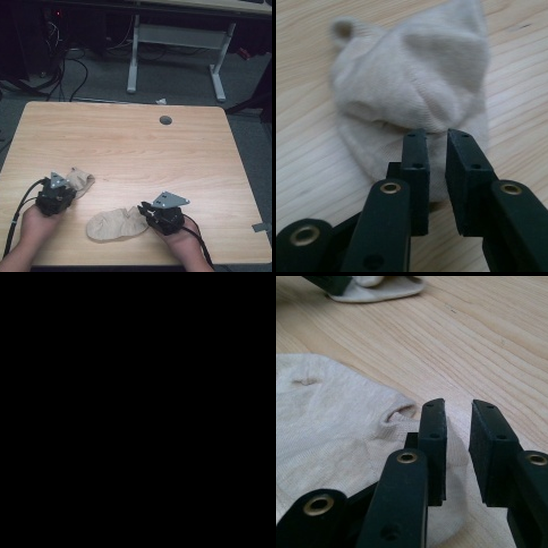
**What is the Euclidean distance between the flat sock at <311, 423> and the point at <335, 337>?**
8.5 cm

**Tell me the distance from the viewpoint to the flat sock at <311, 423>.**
16.0 cm

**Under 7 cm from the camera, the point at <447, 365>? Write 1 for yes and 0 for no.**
0

